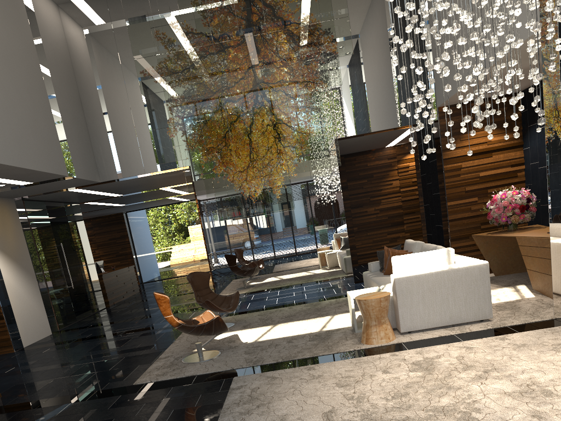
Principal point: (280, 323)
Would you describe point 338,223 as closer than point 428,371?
No

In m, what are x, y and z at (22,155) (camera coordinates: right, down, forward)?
(-3.61, -2.36, 6.62)

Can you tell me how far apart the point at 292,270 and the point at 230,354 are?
4.09m

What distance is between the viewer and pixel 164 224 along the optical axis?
723 inches

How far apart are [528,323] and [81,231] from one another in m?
10.7

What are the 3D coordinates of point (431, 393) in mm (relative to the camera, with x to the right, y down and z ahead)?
(1170, 535, 3649)

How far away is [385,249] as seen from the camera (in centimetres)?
733

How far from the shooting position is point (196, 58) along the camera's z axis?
25.8ft

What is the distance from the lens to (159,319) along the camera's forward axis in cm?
935

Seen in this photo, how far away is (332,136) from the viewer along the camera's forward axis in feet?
26.5

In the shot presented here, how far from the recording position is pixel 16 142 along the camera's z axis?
6.50 meters

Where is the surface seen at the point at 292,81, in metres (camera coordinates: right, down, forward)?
(0.20, -4.06, 7.90)

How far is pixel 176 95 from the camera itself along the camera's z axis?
7993 millimetres

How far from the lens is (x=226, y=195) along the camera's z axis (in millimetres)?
8333

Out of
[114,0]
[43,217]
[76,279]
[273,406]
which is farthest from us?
[76,279]

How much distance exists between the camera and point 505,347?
4.36 m

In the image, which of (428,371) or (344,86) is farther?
(344,86)

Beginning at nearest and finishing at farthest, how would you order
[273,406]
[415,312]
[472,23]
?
[472,23] < [273,406] < [415,312]

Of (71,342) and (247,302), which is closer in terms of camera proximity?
(71,342)

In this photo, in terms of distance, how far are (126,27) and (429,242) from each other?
652 cm

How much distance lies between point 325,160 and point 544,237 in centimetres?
383

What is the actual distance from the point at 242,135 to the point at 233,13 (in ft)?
6.17

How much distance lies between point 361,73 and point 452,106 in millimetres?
2058
